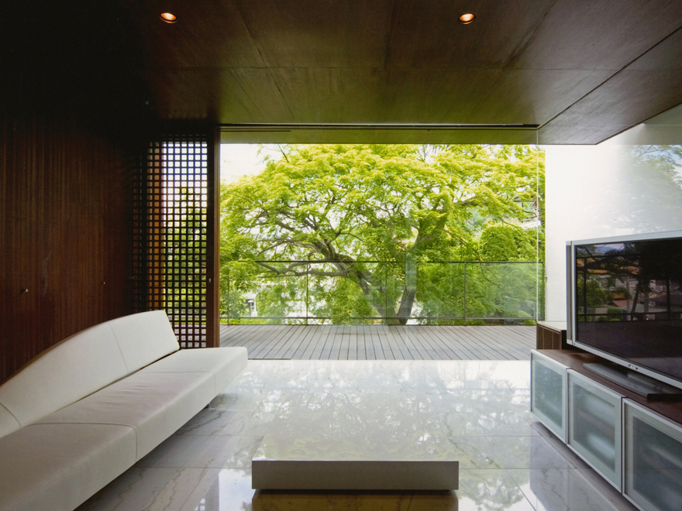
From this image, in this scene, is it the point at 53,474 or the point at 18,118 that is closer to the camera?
the point at 53,474

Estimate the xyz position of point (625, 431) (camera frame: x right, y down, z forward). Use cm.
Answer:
(130, 81, 195)

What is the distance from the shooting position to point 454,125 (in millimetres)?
4221

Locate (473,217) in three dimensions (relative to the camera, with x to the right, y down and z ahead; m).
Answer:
(1.88, -0.54, 6.01)

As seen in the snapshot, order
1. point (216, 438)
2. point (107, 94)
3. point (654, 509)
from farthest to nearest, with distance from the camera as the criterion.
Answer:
point (107, 94) → point (216, 438) → point (654, 509)

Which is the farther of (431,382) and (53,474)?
(431,382)

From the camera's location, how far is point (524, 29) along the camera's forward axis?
2504mm

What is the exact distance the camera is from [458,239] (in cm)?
581

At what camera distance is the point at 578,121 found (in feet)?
12.7

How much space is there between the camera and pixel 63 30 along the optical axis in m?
2.59

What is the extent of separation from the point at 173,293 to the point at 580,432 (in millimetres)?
3725

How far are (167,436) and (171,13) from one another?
2.29m

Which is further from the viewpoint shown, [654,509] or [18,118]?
[18,118]

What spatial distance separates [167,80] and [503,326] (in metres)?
4.64

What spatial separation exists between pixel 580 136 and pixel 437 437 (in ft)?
11.5

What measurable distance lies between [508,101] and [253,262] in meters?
3.87

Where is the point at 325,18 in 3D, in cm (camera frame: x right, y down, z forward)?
(-9, -133, 238)

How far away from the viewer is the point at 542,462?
7.71ft

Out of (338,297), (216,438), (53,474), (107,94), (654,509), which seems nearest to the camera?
(53,474)

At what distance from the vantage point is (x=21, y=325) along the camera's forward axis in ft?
9.82

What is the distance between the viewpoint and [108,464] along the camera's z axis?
172 centimetres

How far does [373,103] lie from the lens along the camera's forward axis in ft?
12.0

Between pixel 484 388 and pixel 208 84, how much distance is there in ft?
11.2
